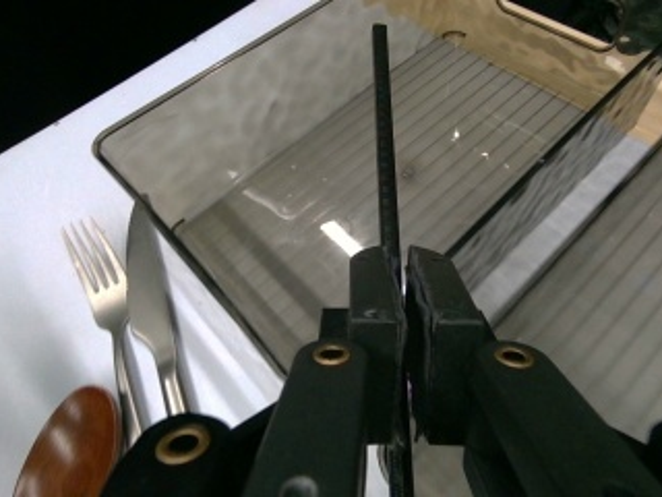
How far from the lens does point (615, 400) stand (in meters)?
0.190

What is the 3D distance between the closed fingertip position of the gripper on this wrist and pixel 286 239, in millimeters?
152

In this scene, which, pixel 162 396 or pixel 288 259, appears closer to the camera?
pixel 162 396

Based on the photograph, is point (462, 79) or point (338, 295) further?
point (462, 79)

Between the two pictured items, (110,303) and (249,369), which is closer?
(249,369)

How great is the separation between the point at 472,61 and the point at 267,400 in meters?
0.262

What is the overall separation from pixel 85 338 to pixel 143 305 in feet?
0.116

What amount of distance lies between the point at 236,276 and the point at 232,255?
0.048 ft

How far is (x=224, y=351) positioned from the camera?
0.229 meters

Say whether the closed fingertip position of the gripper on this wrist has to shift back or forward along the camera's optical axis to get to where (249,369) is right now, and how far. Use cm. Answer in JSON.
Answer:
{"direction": "forward", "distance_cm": 11.0}

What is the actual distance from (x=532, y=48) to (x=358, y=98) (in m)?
0.118

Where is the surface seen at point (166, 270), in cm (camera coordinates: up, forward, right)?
(-1.2, 25.9, -9.3)

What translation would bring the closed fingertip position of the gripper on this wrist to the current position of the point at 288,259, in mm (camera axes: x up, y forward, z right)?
(0, 139, -37)

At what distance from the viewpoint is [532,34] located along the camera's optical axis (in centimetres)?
28.5

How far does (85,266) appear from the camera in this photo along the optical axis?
0.882ft

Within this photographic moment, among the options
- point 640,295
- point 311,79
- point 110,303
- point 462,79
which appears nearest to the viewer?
point 640,295

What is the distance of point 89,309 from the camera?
25.5cm

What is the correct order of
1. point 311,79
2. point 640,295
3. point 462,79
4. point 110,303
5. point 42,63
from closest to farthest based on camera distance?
1. point 640,295
2. point 110,303
3. point 311,79
4. point 462,79
5. point 42,63

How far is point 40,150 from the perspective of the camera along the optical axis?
33.0cm

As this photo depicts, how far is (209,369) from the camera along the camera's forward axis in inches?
8.87

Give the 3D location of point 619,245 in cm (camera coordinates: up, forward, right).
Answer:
(0.2, 22.5, 15.0)

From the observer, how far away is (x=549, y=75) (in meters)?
0.288

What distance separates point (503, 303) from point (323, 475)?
19.3 centimetres

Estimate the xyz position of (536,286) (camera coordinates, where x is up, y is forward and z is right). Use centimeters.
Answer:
(-1.9, 22.1, 10.4)

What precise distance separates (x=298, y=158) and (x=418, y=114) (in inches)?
3.31

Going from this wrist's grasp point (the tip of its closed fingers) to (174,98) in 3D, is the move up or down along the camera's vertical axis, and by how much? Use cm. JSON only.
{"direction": "up", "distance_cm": 8.0}

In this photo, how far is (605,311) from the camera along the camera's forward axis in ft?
0.688
